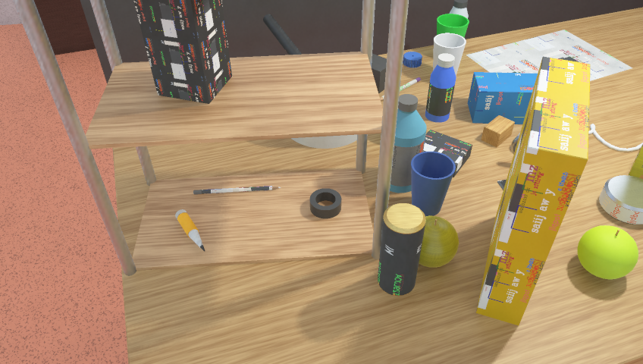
Question: Tell me whether the pencil near [234, 189] is closer to the camera than the gear near [412, 59].
Answer: yep

Question: Find which of the point at [409, 92] and the can near [400, 248] lies farther from the camera.
Answer: the point at [409, 92]

Question: Tell me how far into the scene the bottle near [440, 89] sits, measured from the camera. Roughly is fine.
Answer: approx. 39 inches

Question: Tell me if the point at [209, 169] is farther away than the point at [199, 119].
Answer: yep

Question: The point at [218, 125] is how far from the camera? Roughly is fine.
Answer: approx. 25 inches

Question: Would the point at [435, 210] be more than 10 inches from the camera in this shot?
Answer: yep

Question: please estimate depth for the point at [112, 162]
Roughly is fine.
Answer: approx. 88 inches

